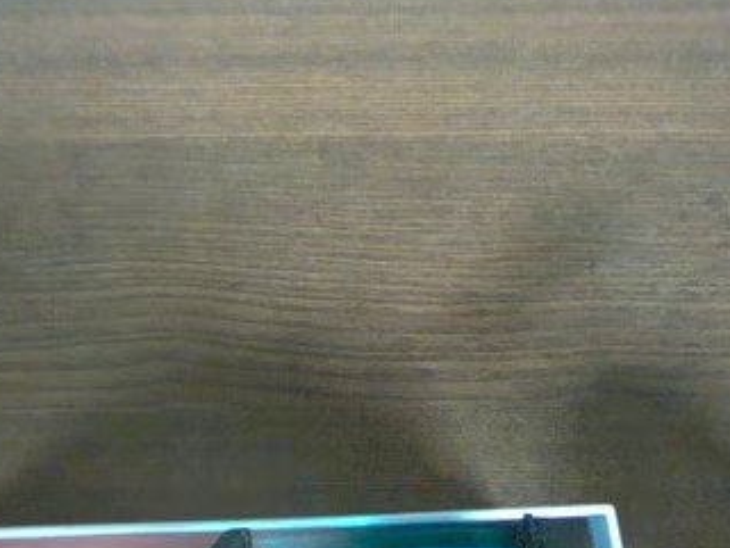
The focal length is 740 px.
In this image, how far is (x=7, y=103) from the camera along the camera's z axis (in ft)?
0.98

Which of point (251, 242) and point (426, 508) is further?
point (251, 242)

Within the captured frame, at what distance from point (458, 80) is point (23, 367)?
20.2cm

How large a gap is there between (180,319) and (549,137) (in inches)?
6.37

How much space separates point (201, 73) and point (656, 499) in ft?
0.78

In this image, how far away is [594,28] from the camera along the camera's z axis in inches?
12.73

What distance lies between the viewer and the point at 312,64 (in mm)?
311

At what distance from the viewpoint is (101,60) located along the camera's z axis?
1.010 ft

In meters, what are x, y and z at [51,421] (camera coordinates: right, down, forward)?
(-0.108, 0.051, 0.251)

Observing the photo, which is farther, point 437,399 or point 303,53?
point 303,53

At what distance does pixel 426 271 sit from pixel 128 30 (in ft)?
0.54

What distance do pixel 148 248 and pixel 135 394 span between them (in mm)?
56

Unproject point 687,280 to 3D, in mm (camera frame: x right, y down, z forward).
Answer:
(122, 3, 280)

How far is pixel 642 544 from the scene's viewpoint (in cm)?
24.3

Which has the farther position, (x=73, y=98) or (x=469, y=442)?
(x=73, y=98)

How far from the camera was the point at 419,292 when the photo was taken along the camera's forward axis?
27.4cm

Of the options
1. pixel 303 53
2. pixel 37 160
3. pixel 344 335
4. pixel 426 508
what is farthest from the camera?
pixel 303 53

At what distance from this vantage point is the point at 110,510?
24.1 centimetres

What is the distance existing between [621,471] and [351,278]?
0.12 m

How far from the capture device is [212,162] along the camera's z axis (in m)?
0.29

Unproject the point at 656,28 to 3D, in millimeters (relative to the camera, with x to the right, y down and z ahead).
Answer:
(126, -107, 324)

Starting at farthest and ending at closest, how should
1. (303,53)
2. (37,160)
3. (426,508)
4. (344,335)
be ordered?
(303,53), (37,160), (344,335), (426,508)

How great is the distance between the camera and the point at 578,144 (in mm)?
300
